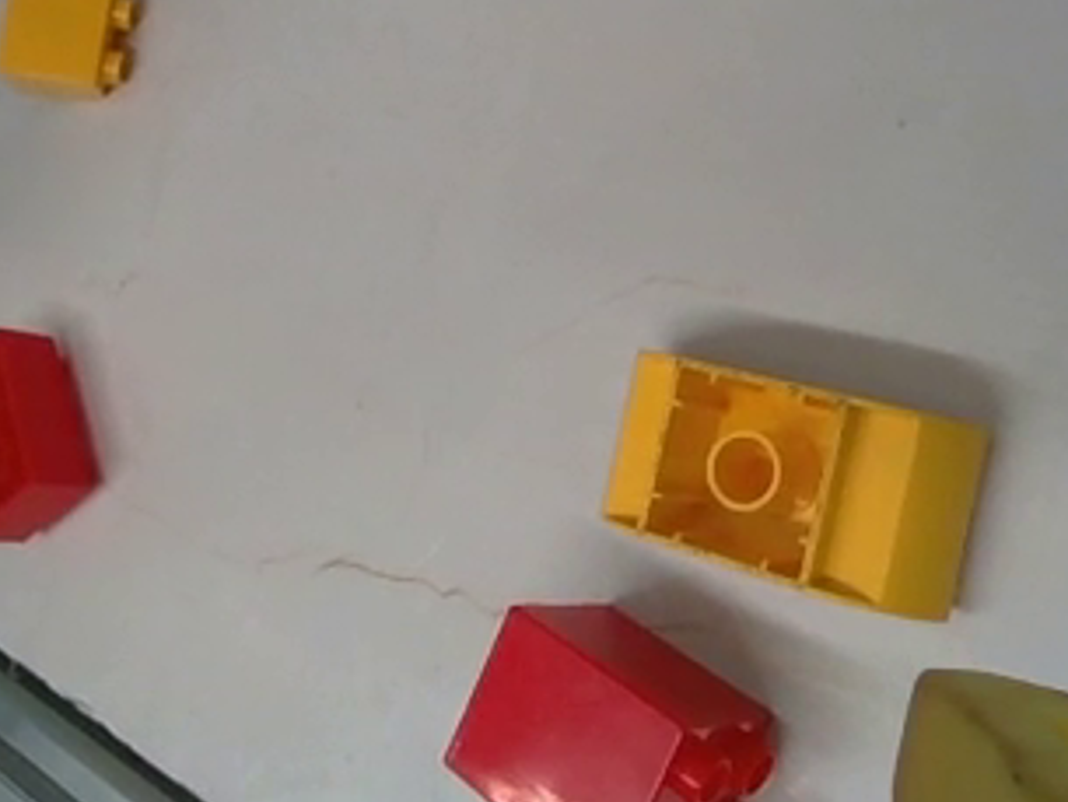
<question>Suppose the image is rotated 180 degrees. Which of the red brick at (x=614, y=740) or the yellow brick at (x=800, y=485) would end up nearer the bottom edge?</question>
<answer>the yellow brick</answer>
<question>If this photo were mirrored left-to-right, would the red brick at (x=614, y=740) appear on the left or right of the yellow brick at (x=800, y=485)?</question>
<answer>right</answer>
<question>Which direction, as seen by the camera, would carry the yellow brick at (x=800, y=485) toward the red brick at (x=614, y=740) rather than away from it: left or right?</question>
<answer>left</answer>
